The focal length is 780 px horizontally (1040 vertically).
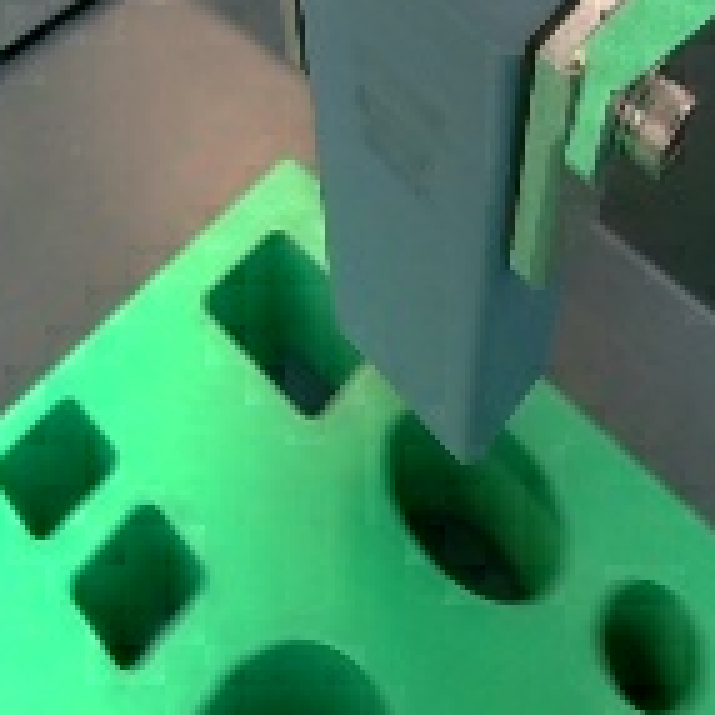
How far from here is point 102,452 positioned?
24.4 centimetres

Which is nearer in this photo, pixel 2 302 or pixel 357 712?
pixel 357 712

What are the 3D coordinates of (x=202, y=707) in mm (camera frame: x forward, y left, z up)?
(195, 37, -63)

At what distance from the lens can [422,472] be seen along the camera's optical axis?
0.833ft

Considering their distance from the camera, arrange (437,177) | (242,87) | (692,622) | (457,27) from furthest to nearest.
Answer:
1. (242,87)
2. (692,622)
3. (437,177)
4. (457,27)

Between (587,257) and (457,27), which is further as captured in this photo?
(587,257)

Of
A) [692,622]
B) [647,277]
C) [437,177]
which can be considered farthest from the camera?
[647,277]

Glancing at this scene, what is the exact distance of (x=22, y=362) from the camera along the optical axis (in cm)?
30.6

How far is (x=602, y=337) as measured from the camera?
305 mm

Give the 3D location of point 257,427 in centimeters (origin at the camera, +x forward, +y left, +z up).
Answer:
(23.1, 2.9, -1.5)

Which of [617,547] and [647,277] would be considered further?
[647,277]

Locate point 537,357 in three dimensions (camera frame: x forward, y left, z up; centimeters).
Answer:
(17.8, -4.1, 0.0)

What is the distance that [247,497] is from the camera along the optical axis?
0.22 meters

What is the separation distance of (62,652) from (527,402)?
0.14m

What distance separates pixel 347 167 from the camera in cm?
15.6

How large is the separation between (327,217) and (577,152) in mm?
74

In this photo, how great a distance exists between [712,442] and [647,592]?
0.305 feet

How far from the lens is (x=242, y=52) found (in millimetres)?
391

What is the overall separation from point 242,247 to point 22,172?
149 millimetres

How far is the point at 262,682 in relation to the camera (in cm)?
21.1

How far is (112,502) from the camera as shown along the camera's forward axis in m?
0.22

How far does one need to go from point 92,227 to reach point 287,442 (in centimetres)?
15.7
